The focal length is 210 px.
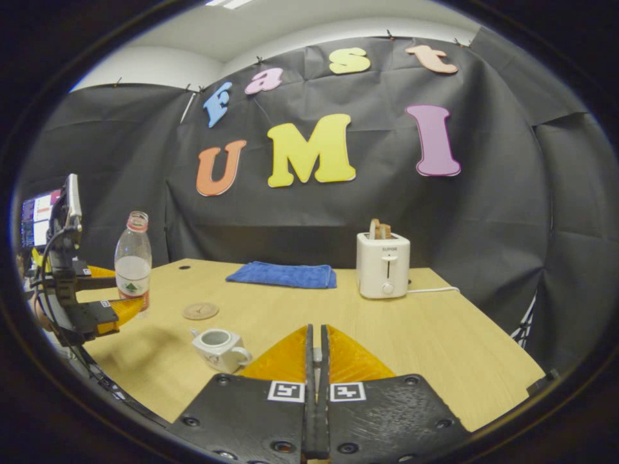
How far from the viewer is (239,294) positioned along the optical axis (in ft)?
1.75

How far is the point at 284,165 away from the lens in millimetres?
784

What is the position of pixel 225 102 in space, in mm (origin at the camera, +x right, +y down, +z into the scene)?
(-521, -886, 931)

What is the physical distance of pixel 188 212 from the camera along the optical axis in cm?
97.6

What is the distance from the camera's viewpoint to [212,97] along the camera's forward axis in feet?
3.22

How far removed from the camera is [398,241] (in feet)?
1.47

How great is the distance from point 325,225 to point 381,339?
498mm

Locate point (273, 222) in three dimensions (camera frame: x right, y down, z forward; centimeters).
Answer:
(-14.0, -4.2, 79.6)

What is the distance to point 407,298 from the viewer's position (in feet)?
1.48

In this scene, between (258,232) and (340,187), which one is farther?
(258,232)

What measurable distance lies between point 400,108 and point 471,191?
414 mm

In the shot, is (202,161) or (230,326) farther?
(202,161)

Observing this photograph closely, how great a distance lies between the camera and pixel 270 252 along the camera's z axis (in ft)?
2.68

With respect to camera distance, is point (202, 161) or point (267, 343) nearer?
point (267, 343)

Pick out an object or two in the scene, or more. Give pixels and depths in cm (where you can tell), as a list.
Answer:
- folded blue cloth (283, 275): 65.1 cm
- monitor (38, 216)
- round coaster (200, 311): 39.9 cm
- bottle (133, 265)
- white toaster (383, 274): 45.7 cm

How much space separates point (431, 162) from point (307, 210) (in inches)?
18.79

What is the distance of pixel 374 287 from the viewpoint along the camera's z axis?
18.36 inches

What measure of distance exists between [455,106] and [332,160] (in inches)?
21.52
